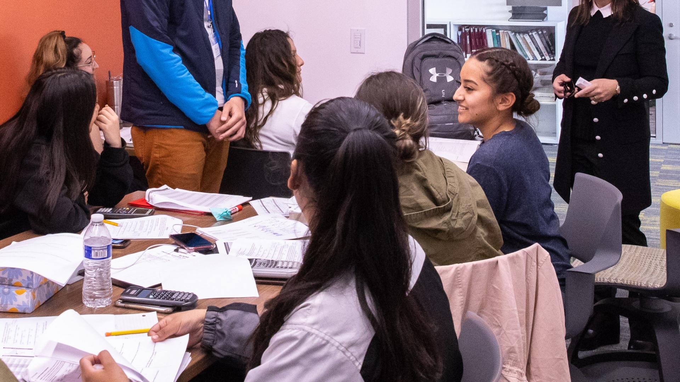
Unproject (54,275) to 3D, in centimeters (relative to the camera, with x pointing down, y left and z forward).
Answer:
(18, 60, 130)

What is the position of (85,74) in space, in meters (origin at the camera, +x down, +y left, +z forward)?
(-0.34, 0.76, 1.83)

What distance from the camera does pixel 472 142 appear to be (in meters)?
3.03

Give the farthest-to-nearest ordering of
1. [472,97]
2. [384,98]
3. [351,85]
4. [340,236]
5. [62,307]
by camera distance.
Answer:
[351,85] → [472,97] → [384,98] → [62,307] → [340,236]

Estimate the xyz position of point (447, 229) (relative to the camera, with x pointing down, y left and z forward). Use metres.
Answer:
(0.10, -0.27, 1.55)

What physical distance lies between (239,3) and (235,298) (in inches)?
128

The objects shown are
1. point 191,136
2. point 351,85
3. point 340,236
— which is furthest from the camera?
point 351,85

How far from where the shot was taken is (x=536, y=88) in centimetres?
664

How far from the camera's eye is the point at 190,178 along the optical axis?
8.34ft

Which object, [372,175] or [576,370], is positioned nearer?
[372,175]

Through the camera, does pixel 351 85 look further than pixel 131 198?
Yes

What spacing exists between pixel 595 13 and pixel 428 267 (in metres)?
2.25

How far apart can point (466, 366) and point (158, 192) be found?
1.36m

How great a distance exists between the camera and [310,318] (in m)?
0.87

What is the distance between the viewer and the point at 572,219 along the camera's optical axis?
7.49ft

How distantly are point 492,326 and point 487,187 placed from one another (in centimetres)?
52

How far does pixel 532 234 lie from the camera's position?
1884 mm

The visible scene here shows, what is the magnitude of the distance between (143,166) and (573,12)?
83.7 inches

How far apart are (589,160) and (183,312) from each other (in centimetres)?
226

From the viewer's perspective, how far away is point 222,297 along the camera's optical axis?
1.41 metres

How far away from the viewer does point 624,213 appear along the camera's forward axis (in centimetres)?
286

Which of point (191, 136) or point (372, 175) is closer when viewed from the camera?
point (372, 175)

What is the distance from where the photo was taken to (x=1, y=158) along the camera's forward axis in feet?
5.62
